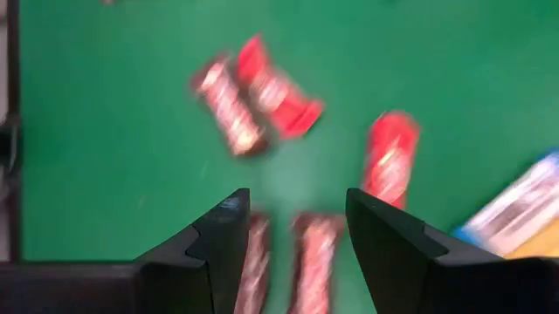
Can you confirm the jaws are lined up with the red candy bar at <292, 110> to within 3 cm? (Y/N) Y.
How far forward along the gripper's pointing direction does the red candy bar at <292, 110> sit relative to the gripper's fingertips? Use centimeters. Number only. 12.8
